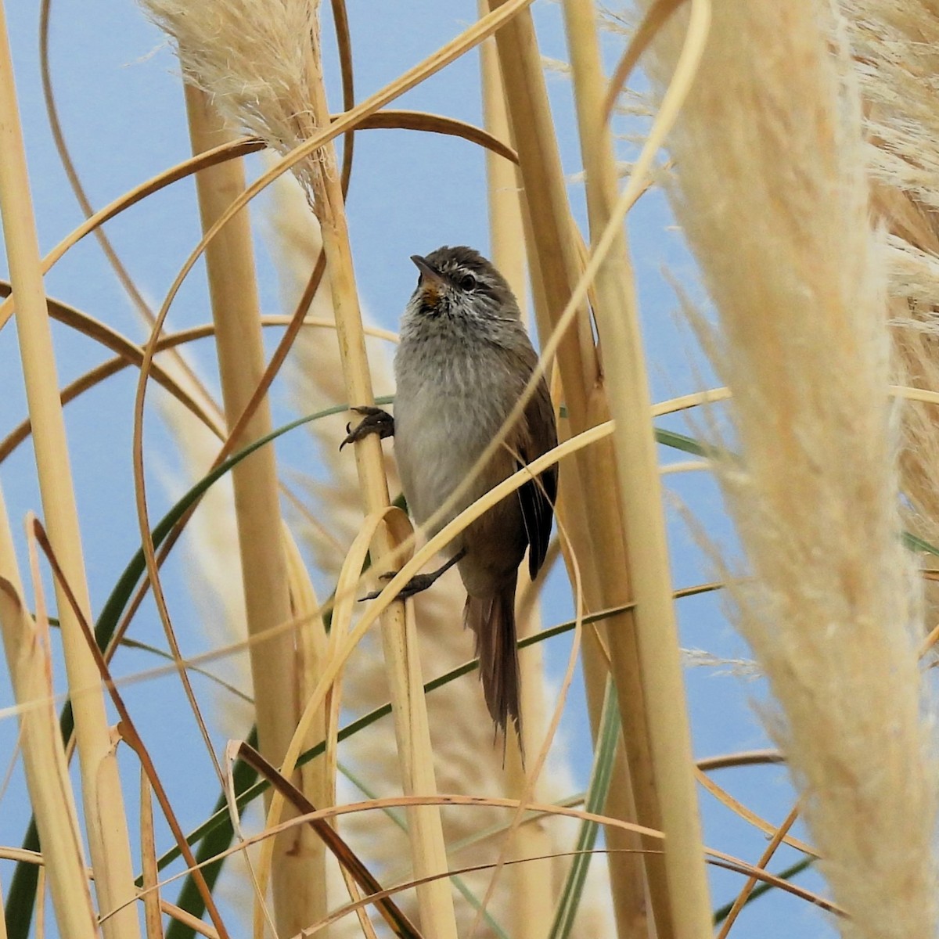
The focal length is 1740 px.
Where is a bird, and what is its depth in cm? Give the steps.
Position in the image: (450, 440)
Edge pixels: (446, 249), (502, 733)
Span in the image = √((502 - 446)² + (733 - 249)²) = 487 px
Real span ≈ 13.3 cm
Distance from the camera = focal length × real span / span in the image = 1740 × 13.3 / 487 = 47.5 cm
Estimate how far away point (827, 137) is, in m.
0.24
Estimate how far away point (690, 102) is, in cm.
23.4
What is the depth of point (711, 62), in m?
0.23
